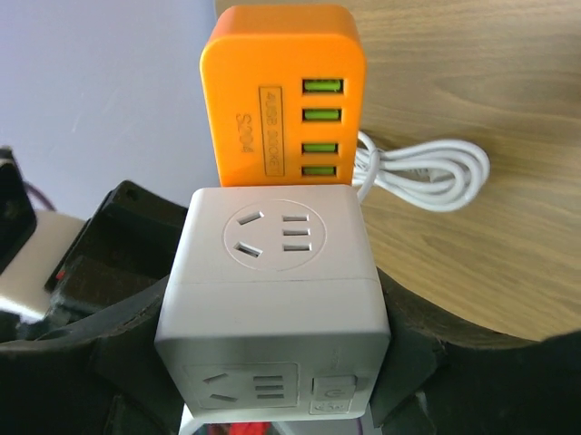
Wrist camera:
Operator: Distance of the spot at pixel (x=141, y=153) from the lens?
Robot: 557 millimetres
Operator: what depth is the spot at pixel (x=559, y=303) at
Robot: 252 millimetres
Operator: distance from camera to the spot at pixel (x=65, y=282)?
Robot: 146 millimetres
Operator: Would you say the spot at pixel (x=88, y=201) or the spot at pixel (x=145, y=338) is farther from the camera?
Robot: the spot at pixel (x=88, y=201)
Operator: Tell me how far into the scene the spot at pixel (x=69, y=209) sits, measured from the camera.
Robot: 524 millimetres
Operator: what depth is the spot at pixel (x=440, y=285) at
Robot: 331 millimetres
